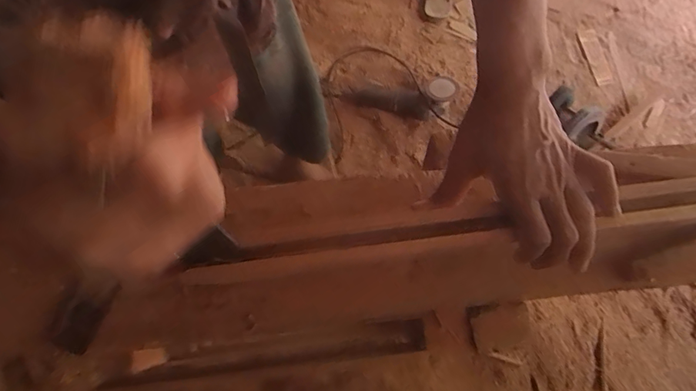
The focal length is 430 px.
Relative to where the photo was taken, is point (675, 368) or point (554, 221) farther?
point (675, 368)

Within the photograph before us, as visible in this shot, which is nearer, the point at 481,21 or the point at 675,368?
the point at 481,21

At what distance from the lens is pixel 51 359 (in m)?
0.46

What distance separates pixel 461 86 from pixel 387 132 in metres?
0.26

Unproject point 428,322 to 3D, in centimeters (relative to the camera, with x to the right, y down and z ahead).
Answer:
(9.2, 14.4, 49.8)

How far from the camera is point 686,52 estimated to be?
127.8 cm

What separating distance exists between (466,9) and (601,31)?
1.372 feet

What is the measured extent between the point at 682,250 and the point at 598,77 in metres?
1.02

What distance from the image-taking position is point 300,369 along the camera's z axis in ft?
3.17

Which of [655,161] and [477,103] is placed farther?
[655,161]

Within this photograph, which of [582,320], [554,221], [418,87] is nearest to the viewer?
[554,221]

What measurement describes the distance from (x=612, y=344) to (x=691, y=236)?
735 millimetres

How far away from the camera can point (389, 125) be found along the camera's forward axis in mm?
1270

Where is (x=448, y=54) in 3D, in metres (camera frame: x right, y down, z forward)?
(0.307, -0.434, 1.324)

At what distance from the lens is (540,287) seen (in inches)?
19.27

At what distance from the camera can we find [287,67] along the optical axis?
676 millimetres

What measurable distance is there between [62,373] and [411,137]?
3.276 ft

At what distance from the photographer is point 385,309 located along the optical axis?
48.9cm

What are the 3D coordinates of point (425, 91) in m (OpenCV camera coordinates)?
(0.221, -0.299, 1.234)

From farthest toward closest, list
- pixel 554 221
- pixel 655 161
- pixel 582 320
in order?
1. pixel 582 320
2. pixel 655 161
3. pixel 554 221

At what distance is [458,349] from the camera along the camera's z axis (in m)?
0.50

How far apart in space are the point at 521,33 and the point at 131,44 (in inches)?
11.07

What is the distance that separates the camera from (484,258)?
0.48 m
